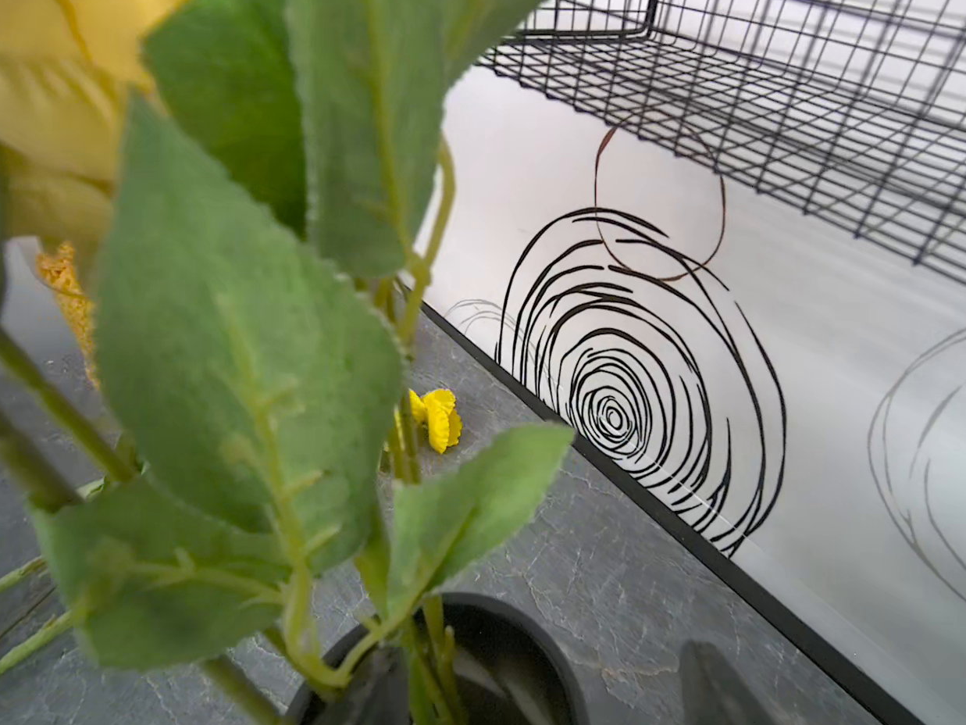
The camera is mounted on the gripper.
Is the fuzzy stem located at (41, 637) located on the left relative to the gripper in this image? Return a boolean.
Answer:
True
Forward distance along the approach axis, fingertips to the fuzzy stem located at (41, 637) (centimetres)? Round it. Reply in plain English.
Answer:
Around 15 centimetres to go.
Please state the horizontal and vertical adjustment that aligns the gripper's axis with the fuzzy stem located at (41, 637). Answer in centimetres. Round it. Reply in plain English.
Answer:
Shift 30 centimetres to the left and 18 centimetres down.
